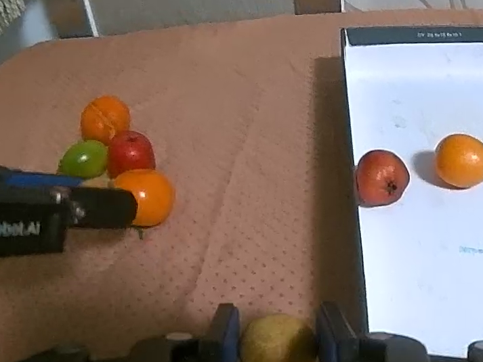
Is the width of the red fruit located at (380,171) over 1.4 cm?
1) No
2) Yes

2

Given the location of the red fruit located at (380,171), what camera-frame translation (left/right, up/down, forward/back) would bring the box located at (448,272) to it?
1) left: 3 cm, down: 5 cm, forward: 3 cm
2) right: 3 cm, down: 5 cm, forward: 3 cm
3) left: 3 cm, up: 5 cm, forward: 3 cm
4) right: 3 cm, up: 5 cm, forward: 3 cm

3

